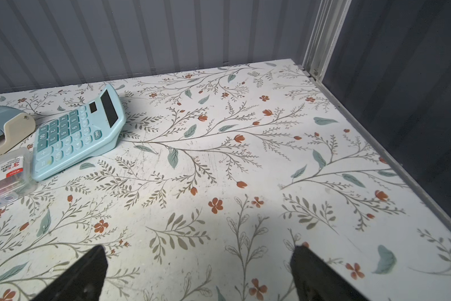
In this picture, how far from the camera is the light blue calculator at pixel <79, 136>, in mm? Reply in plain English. Looking through the camera, the light blue calculator at pixel <79, 136> is about 277 mm away.
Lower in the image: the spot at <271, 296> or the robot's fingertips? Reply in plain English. In the image, the spot at <271, 296> appears lower than the robot's fingertips.
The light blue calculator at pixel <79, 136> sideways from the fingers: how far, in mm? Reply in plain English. The sideways correction needed to align the end effector with the light blue calculator at pixel <79, 136> is 180 mm left.
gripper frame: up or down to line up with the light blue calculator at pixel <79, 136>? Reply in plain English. In the gripper's own frame, the vertical direction toward the light blue calculator at pixel <79, 136> is down.
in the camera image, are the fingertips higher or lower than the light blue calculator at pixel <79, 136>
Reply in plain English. In the camera image, the fingertips appear lower than the light blue calculator at pixel <79, 136>.
